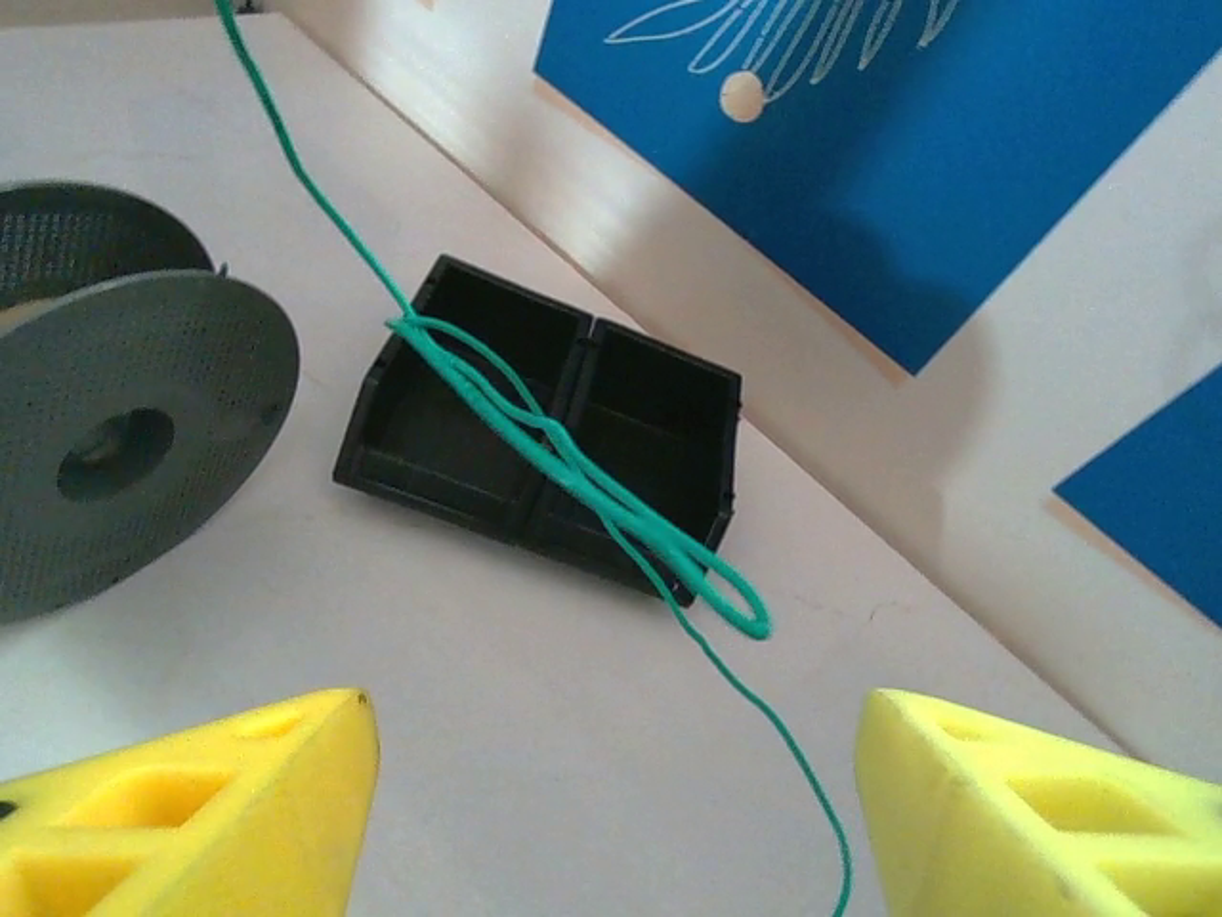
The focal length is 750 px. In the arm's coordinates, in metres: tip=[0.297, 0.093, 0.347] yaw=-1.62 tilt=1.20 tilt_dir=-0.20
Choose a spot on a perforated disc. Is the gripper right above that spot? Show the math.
Perforated disc: pixel (146, 386)
Going straight down, the gripper lands: below the image
Error right in the image: about -0.144 m
Error up in the image: about 0.197 m
Image right, in the arm's axes = (cos(yaw), sin(yaw)) = (cos(-1.62), sin(-1.62)) = (-0.049, -0.999)
Image up, in the arm's axes = (-sin(yaw), cos(yaw)) = (0.999, -0.049)
Move = error right * image right + error up * image up = -0.144 * (-0.049, -0.999) + 0.197 * (0.999, -0.049) = (0.204, 0.134) m
New position = tip + move = (0.297, 0.093) + (0.204, 0.134) = (0.501, 0.227) m
Length of the move = sqrt(0.204^2 + 0.134^2) = 0.244 m
Lined up (within 0.02 m)? 0.244 >= 0.02, so no
